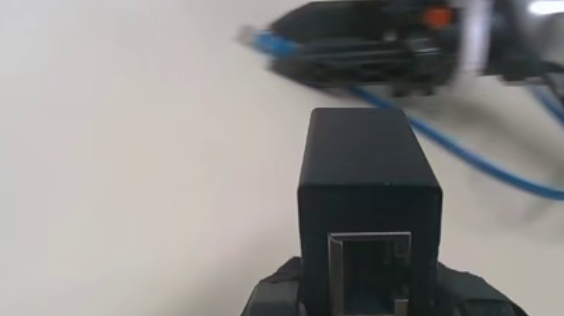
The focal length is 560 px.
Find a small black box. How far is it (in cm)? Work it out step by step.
Location: (368, 271)
Edges: (302, 299), (433, 299)
Span in the image = 433 - 302 = 131 px
Physical span: about 1.8 cm
Distance = focal length * physical span / span in the image = 560 * 1.8 / 131 = 7.7 cm
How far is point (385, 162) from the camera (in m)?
0.082
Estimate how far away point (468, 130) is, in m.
0.347
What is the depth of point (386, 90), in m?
0.328
